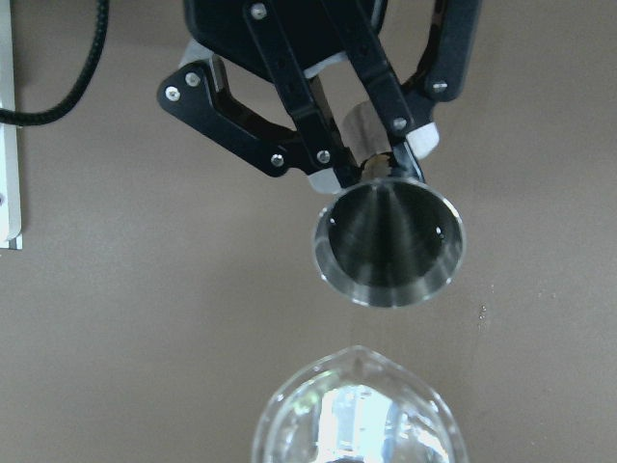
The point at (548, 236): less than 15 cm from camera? no
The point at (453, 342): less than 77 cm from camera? yes
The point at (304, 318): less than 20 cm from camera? no
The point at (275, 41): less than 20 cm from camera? yes
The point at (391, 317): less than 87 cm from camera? yes
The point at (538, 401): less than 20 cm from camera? no
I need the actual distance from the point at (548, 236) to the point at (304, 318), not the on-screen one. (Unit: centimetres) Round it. 21 cm
